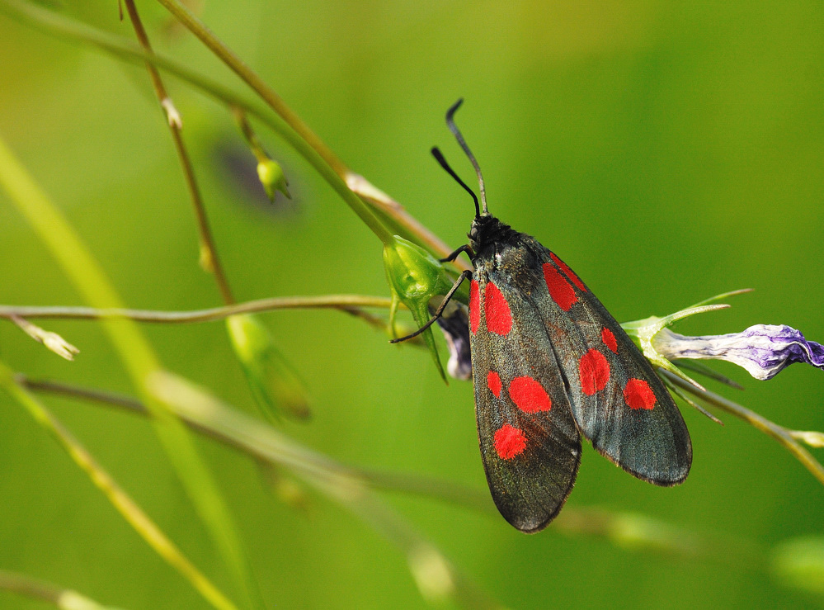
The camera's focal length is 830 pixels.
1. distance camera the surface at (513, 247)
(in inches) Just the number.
2.0
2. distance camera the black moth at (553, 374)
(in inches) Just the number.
1.8
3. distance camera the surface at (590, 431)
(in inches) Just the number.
1.8
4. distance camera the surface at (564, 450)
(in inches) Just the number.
1.8
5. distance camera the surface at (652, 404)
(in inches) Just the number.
1.8
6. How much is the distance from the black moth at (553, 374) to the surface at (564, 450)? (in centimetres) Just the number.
0.4
